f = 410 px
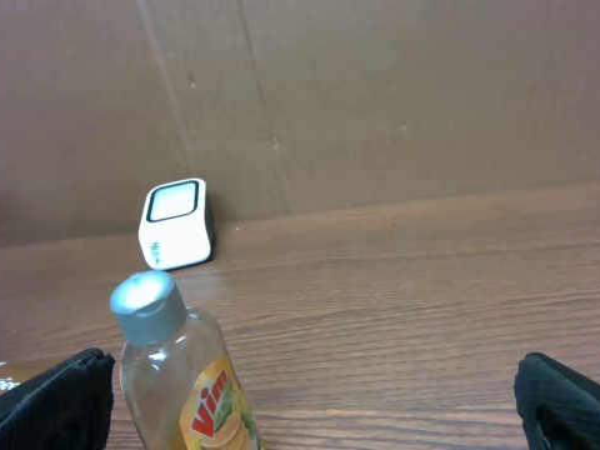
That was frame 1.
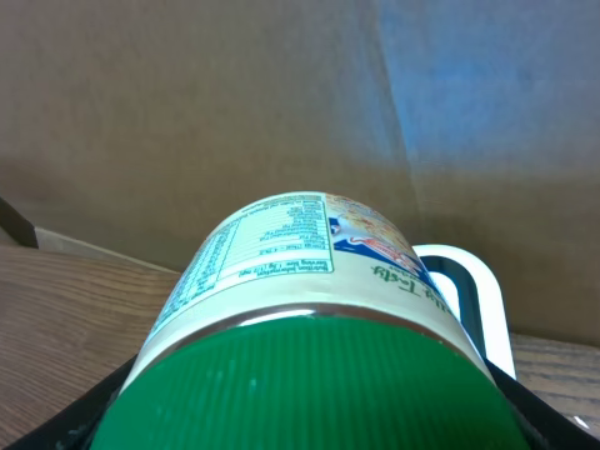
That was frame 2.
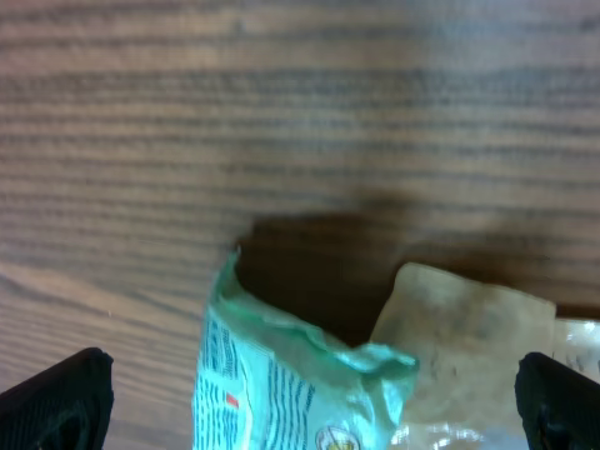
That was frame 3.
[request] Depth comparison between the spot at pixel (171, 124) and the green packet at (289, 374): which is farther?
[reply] The spot at pixel (171, 124)
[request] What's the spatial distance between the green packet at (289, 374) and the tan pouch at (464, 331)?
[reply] ~52 mm
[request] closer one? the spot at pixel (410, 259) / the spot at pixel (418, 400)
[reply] The spot at pixel (418, 400)
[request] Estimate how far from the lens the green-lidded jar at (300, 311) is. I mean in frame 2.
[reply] ~63 mm
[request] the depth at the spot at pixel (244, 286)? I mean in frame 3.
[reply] ~156 mm
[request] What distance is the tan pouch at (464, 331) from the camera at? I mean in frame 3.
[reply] ~116 mm
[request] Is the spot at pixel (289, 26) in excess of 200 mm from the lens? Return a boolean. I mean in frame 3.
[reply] False
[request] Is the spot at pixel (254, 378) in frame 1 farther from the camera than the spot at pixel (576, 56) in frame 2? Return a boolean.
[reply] True
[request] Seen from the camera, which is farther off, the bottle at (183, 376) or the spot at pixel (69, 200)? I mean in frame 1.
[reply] The spot at pixel (69, 200)
